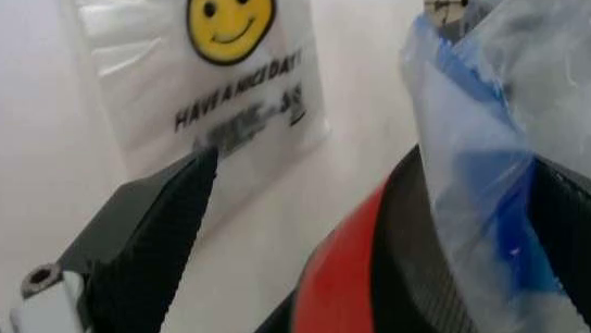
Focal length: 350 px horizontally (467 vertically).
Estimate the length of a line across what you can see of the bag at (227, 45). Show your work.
True size ≈ 27.7 cm
Edges: (83, 61), (312, 37)
Size in pixels = √((312 - 83)² + (61 - 37)²) = 230 px
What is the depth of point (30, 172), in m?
0.314
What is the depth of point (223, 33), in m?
0.404
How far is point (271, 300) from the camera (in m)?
0.563
